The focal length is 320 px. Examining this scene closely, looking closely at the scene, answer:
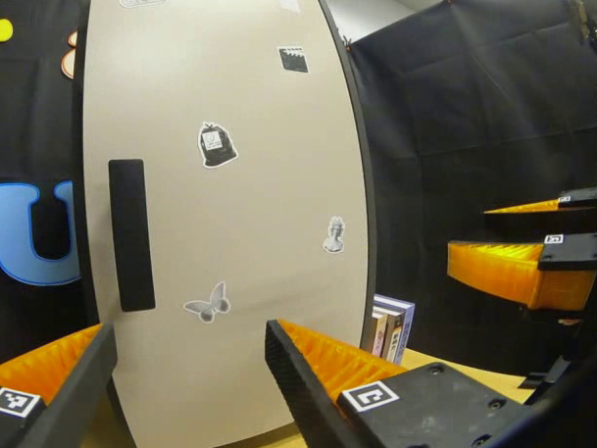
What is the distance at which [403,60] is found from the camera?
0.988 m

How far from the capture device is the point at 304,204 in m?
0.360

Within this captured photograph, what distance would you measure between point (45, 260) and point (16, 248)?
85 mm

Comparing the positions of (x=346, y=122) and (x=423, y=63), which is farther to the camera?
(x=423, y=63)

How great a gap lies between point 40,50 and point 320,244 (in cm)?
93.0

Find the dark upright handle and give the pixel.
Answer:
[131, 232]

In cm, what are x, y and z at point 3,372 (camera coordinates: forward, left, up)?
(6.6, 9.7, -7.2)

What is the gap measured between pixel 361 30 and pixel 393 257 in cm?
124.0

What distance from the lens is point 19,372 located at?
0.071 metres

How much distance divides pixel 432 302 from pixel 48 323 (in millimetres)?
1191

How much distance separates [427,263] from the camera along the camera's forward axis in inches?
41.75

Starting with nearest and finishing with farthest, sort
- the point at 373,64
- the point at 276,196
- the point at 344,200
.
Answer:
the point at 276,196, the point at 344,200, the point at 373,64

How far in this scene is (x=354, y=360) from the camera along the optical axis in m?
0.121

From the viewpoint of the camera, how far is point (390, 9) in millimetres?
1614

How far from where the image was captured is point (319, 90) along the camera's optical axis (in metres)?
0.371

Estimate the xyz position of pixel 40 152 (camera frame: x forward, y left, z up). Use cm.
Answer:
(56.1, 62.7, 19.0)

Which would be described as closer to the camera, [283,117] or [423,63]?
[283,117]

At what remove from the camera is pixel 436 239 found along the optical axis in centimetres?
103.5
